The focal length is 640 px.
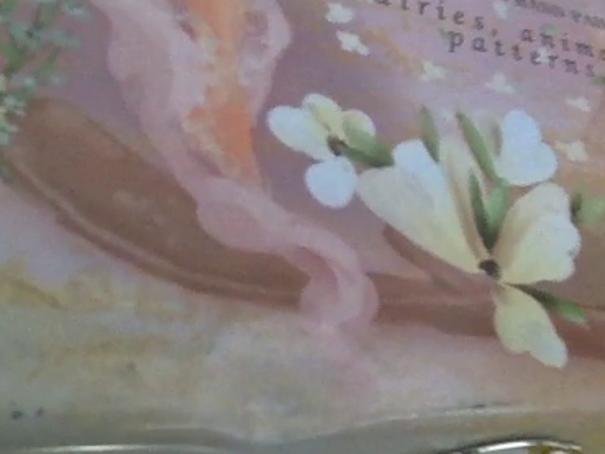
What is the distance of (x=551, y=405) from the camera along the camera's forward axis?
5.9 centimetres

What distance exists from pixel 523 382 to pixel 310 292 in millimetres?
23

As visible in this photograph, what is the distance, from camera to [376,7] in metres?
0.072

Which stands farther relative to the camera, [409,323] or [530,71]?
[530,71]

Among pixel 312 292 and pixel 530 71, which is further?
pixel 530 71

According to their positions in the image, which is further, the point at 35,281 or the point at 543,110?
the point at 543,110

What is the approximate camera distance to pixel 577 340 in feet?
0.208

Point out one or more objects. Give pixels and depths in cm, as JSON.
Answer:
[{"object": "pink box", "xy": [294, 225], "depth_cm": 5.7}]

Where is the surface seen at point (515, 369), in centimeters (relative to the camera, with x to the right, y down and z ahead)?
(2.0, 1.4, 5.9)

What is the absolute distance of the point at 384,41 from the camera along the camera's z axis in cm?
7.0

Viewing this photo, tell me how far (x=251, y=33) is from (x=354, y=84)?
0.037ft

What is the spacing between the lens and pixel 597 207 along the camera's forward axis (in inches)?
2.87

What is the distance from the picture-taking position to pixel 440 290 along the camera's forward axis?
0.196 ft

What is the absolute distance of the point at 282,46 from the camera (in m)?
0.064

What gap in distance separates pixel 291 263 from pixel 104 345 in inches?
0.66

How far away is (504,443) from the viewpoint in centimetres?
6.0

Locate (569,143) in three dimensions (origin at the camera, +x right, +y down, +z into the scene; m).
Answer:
(0.031, -0.010, 0.075)

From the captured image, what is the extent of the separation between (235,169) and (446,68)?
0.097ft
